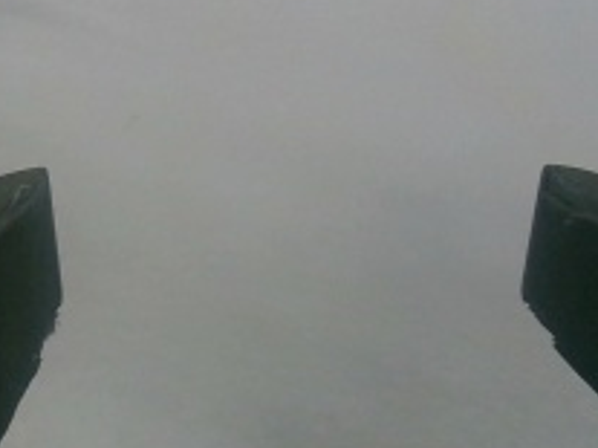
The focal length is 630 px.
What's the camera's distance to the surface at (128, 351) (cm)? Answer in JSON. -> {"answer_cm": 16.5}
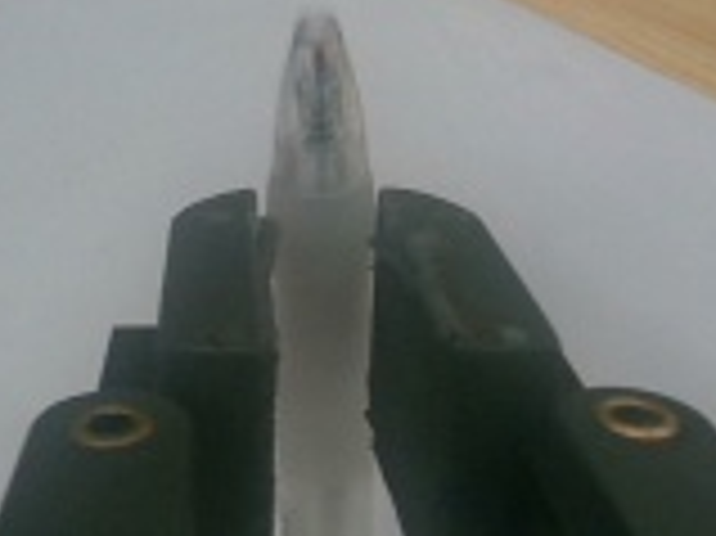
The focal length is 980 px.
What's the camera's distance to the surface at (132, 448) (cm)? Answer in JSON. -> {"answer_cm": 6.9}
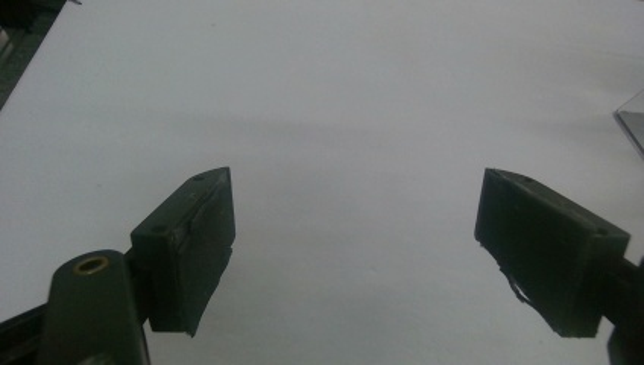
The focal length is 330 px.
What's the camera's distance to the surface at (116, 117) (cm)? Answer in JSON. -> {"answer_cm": 15.2}
